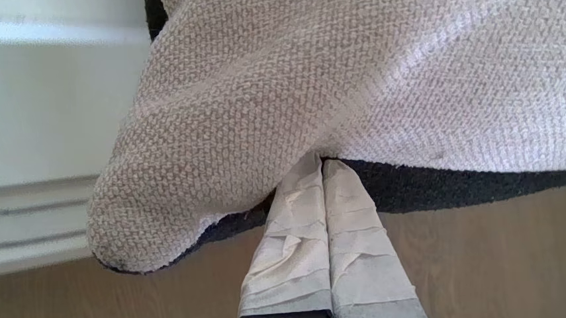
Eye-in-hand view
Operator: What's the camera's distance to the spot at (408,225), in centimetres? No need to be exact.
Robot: Roughly 97 centimetres
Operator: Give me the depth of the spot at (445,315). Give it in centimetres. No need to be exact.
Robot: Roughly 98 centimetres
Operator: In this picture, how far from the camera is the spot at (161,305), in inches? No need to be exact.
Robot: Roughly 27 inches
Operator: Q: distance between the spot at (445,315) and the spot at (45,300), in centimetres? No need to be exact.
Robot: Roughly 83 centimetres
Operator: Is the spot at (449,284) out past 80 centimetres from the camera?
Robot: Yep
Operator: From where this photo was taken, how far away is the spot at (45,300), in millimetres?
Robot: Roughly 595 millimetres
